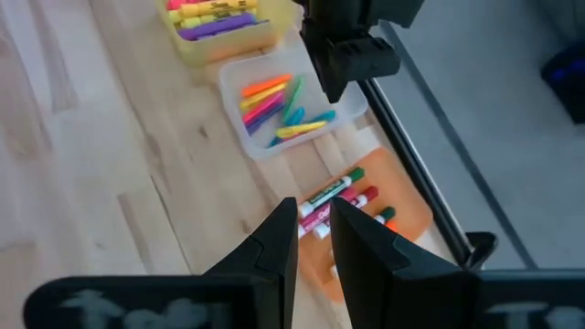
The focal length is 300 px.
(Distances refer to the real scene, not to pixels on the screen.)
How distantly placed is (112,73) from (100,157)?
12.1 cm

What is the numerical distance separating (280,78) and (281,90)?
0.023 meters

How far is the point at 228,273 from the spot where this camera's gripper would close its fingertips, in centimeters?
5.5

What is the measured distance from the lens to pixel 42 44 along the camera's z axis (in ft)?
1.281

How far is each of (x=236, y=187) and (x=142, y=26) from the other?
28.0cm

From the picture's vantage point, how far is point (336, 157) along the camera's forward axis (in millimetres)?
463

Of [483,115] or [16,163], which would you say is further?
[483,115]

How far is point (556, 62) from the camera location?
83.76 inches

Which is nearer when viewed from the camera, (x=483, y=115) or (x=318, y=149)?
(x=318, y=149)

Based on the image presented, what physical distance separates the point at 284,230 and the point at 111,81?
422 millimetres

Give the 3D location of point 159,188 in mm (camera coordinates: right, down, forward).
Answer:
(-167, 33, 377)

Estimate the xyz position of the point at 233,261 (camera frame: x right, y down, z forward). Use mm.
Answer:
(-12, 21, 64)

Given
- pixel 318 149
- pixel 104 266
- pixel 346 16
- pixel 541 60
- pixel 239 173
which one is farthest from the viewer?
pixel 541 60

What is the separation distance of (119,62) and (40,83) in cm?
9.5

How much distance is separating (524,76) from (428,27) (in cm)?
79.5

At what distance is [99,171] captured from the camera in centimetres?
36.4

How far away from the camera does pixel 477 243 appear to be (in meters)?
0.469

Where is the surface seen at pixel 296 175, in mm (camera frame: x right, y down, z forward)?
(8, 19, 435)

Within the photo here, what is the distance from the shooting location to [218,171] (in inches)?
15.97

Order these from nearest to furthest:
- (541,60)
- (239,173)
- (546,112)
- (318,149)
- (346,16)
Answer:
(346,16) → (239,173) → (318,149) → (546,112) → (541,60)

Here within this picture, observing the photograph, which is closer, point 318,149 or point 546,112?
point 318,149

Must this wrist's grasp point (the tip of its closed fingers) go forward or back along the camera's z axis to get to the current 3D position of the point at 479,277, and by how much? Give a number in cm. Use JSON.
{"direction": "back", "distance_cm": 7.1}

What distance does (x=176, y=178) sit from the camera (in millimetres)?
387

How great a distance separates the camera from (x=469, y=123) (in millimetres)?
1788

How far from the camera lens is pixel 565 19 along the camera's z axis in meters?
2.295

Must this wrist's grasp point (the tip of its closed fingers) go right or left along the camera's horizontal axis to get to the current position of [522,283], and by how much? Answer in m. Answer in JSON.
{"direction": "right", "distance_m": 0.017}

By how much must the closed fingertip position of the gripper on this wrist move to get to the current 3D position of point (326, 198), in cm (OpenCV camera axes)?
(3.9, 3.2, 31.0)
